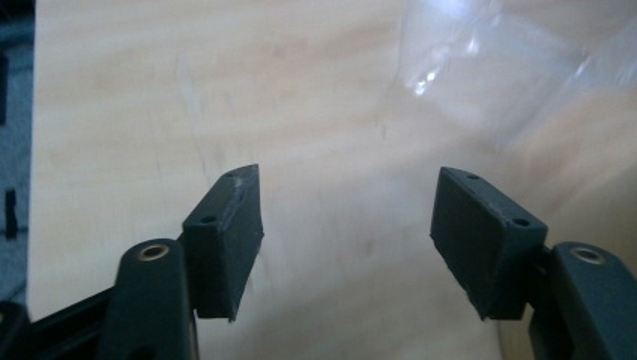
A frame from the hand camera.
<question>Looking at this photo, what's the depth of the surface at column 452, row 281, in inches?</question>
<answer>5.6 inches</answer>
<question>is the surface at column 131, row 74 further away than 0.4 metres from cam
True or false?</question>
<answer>False</answer>
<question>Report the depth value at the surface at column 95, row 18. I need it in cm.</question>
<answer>21.8 centimetres</answer>
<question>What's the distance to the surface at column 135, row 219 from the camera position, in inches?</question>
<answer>5.8 inches</answer>
